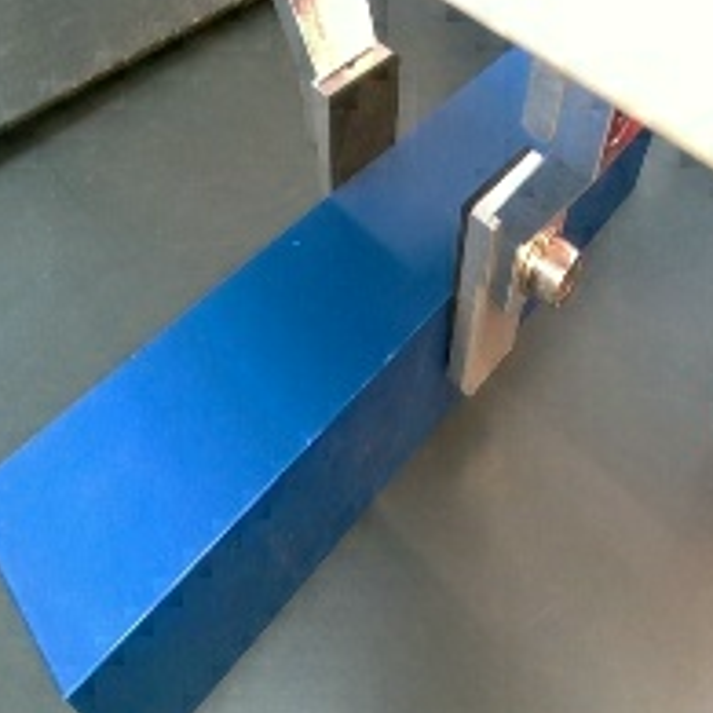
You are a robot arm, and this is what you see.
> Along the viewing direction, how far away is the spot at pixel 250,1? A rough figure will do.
about 27 centimetres
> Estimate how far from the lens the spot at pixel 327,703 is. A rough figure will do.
about 12 centimetres
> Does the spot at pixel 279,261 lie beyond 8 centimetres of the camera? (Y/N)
Y
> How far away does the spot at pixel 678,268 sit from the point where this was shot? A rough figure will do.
about 18 centimetres
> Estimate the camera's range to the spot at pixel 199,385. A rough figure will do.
about 13 centimetres
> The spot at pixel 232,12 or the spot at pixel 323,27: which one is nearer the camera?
the spot at pixel 323,27
